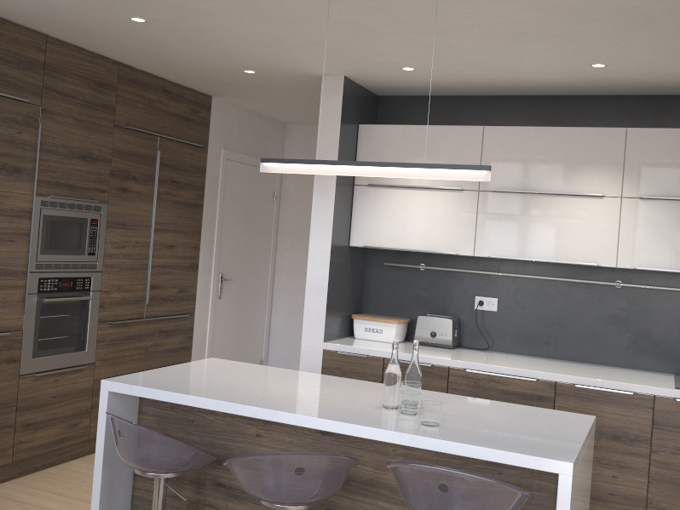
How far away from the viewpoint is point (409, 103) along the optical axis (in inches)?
200

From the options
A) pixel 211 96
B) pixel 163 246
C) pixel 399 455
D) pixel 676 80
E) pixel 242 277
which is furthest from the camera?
pixel 242 277

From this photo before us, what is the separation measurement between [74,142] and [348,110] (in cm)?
166

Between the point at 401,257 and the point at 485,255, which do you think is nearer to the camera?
the point at 485,255

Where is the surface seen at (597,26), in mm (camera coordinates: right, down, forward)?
(1126, -997, 3251)

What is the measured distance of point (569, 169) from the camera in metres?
4.35

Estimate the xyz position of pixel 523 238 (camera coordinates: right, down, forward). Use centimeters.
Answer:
(109, -10, 446)

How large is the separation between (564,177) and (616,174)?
287 millimetres

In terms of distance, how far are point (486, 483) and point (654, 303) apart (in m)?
2.68

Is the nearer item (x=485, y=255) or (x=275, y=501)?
(x=275, y=501)

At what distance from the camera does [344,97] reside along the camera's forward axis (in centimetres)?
466

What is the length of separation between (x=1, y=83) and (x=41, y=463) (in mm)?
2190

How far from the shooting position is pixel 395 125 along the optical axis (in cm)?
479

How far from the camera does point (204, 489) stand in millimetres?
3101

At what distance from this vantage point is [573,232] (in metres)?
4.34

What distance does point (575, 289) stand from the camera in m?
4.64

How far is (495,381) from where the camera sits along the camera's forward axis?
4.23m

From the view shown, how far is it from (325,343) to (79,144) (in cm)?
189

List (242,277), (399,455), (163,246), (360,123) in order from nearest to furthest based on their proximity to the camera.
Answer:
(399,455), (360,123), (163,246), (242,277)

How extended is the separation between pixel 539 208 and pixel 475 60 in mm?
977

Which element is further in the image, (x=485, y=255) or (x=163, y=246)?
(x=163, y=246)

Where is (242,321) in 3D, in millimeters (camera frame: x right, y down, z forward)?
(-819, 558, 6393)

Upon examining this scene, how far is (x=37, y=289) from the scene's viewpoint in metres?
4.32
